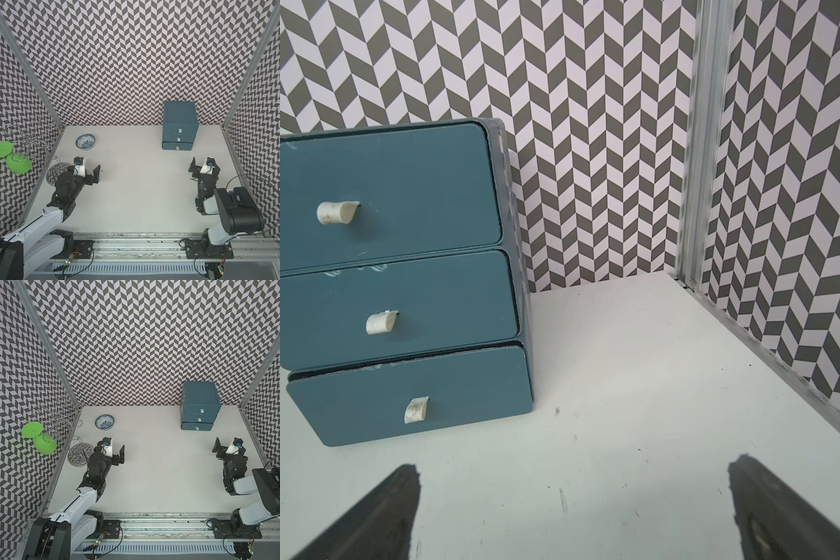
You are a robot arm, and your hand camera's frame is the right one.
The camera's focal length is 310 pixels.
Which way should the end effector shift to line up with the bottom drawer located at (414, 402), left or right?
left
What's the along-axis gap between the gripper tips and the bottom drawer located at (414, 402)?
0.128 metres
